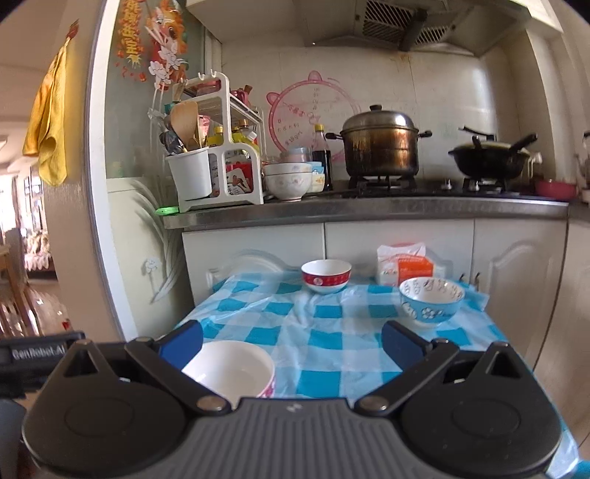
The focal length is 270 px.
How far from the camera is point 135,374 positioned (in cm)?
7.4

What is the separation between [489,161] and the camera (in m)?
0.658

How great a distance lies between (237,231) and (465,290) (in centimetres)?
55.5

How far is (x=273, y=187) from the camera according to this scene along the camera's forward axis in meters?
0.650

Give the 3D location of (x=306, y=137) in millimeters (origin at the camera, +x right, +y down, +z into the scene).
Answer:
(51, -499, 1067)

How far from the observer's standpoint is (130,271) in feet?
2.031

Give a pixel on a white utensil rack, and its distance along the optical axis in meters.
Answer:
(225, 165), 0.644 meters

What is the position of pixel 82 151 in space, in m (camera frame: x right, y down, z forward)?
(-0.448, -0.227, 0.421)

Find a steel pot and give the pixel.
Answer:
[379, 146]

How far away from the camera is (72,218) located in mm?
468

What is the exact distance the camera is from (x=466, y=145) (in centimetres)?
70.3

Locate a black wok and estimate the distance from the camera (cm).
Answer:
(488,158), 65.1 cm

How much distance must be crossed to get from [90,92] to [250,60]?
2.793ft

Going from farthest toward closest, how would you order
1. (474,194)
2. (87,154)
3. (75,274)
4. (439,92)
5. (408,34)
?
(439,92) > (408,34) > (474,194) > (75,274) > (87,154)

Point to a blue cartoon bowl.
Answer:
[431,300]

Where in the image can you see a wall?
(74, 220)

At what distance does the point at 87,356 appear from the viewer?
2.68 inches

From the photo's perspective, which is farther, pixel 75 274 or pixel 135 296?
pixel 135 296

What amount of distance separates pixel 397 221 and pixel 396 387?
0.612 metres

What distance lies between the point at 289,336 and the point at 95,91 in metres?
0.647

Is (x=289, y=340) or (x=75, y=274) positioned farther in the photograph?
(x=75, y=274)

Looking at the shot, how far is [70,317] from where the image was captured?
1.829ft
